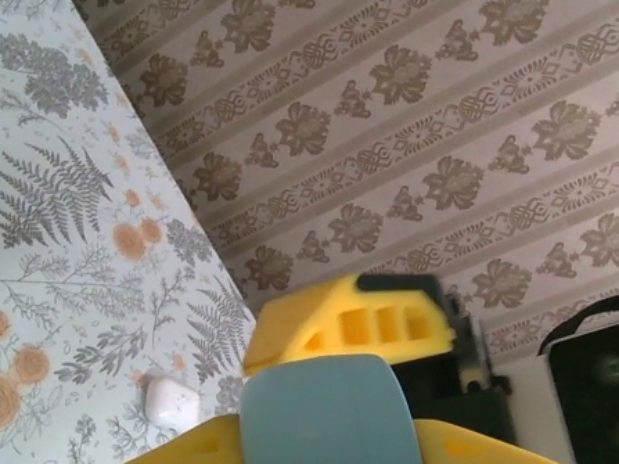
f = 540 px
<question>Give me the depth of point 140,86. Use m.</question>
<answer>Around 0.722 m.</answer>
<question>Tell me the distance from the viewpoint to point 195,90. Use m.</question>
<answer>Close to 0.702 m.</answer>
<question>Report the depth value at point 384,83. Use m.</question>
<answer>Point 384,83 sits about 0.635 m away.</answer>
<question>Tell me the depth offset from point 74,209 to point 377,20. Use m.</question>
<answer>Point 377,20 sits 0.112 m further back.</answer>
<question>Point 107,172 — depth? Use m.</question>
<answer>I'd say 0.569 m.</answer>
